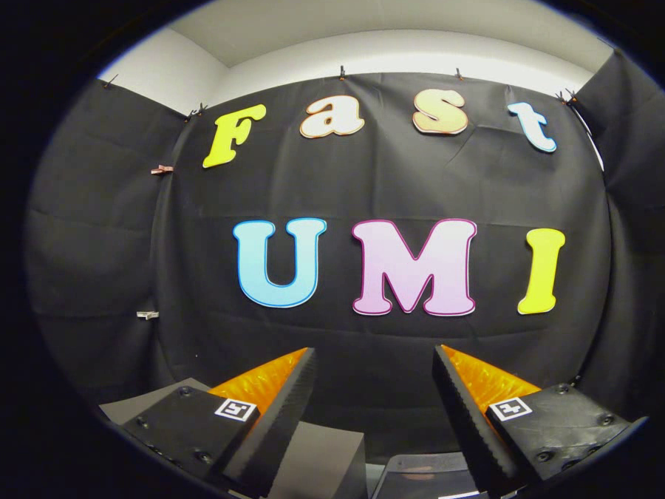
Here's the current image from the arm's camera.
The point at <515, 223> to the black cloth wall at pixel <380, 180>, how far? Looks like 18.2 in.
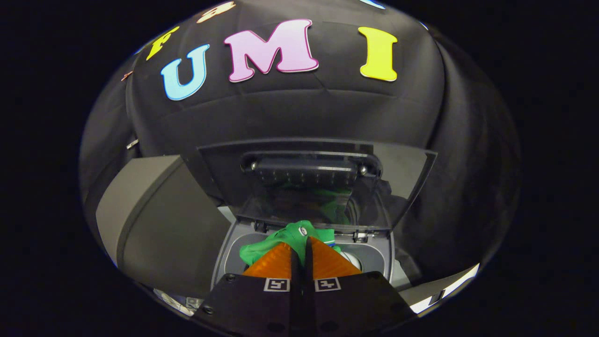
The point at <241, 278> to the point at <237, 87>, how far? Looks like 26.3 in.
